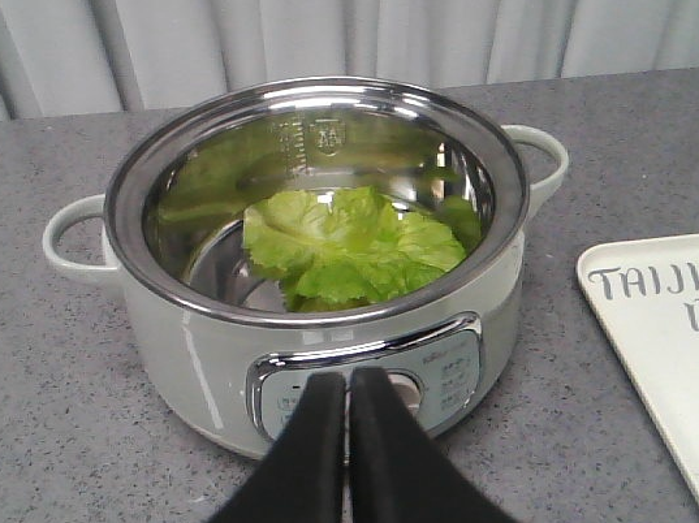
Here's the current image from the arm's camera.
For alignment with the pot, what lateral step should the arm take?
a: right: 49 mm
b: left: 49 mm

b

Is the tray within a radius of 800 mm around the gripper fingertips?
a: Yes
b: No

a

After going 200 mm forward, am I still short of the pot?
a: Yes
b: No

b

